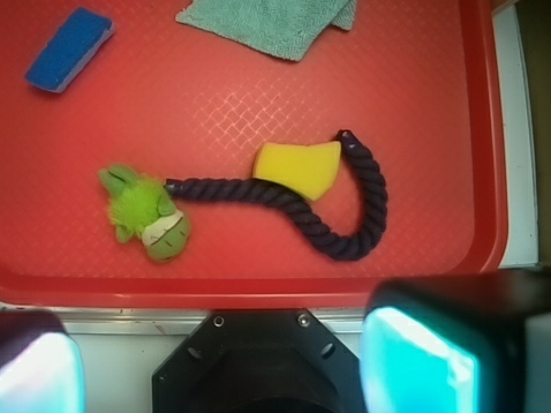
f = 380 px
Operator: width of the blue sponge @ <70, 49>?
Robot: 1.2in
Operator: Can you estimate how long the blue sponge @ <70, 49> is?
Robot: 2.7in
